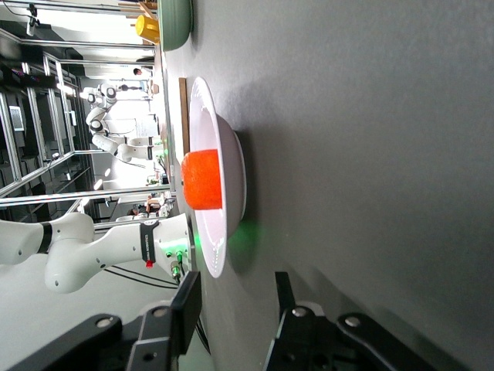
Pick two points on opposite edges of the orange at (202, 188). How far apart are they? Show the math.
Real size ≈ 6.1 cm
Edges: (198, 151), (205, 209)
Size in pixels = √((205 − 198)² + (209 − 151)²) = 58 px
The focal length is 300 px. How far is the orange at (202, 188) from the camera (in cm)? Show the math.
Distance from the camera = focal length × real size / size in pixels = 300 × 6.1 / 58 = 31.6 cm
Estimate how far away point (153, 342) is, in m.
0.094
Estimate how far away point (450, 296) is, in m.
0.096
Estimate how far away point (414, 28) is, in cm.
9.9
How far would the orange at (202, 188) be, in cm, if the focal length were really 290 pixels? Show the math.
Distance from the camera = focal length × real size / size in pixels = 290 × 6.1 / 58 = 30.5 cm
